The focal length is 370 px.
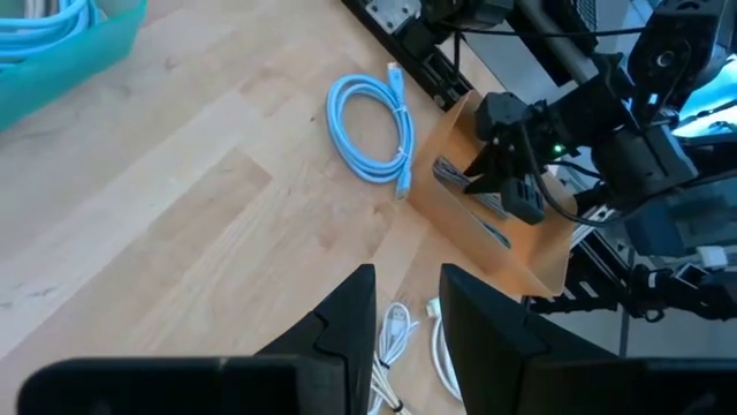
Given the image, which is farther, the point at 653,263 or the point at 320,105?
the point at 653,263

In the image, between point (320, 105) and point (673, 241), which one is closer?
point (320, 105)

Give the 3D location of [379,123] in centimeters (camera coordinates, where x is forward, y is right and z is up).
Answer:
(49.2, 1.1, 11.5)

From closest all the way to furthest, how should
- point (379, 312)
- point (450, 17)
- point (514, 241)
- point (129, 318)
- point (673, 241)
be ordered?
1. point (129, 318)
2. point (379, 312)
3. point (450, 17)
4. point (514, 241)
5. point (673, 241)

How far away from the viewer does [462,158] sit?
55.7 cm

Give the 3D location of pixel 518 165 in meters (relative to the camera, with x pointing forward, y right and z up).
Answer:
(0.418, 0.166, 0.052)

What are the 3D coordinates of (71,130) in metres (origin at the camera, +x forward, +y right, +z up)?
(0.304, -0.247, 0.066)

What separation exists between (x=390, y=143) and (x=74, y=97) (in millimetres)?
331

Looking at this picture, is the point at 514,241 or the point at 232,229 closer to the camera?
the point at 232,229

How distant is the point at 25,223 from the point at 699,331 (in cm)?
374.0

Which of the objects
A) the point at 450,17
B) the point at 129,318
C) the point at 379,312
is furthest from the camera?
the point at 450,17

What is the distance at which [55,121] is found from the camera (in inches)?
11.81

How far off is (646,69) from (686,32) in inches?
1.37

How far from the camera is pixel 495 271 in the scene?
19.66 inches

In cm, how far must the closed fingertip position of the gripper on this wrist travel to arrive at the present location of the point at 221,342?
26.6

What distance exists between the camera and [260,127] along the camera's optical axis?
1.307ft

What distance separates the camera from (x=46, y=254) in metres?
0.272

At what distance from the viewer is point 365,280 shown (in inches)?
3.66

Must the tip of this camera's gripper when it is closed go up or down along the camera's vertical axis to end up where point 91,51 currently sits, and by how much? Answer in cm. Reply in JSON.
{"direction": "up", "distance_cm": 14.8}

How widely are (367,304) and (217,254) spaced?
11.49 inches

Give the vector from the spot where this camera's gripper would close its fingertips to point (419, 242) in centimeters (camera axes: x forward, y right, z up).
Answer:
(35.9, 5.0, -2.0)

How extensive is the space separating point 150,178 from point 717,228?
2646mm

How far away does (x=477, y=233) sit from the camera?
0.460 m

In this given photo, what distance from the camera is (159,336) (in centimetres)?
29.5

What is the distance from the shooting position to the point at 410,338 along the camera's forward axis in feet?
1.375

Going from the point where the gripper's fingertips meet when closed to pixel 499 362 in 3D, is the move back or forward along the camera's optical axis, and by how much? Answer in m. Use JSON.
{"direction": "back", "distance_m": 0.042}

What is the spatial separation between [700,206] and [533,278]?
2.342m
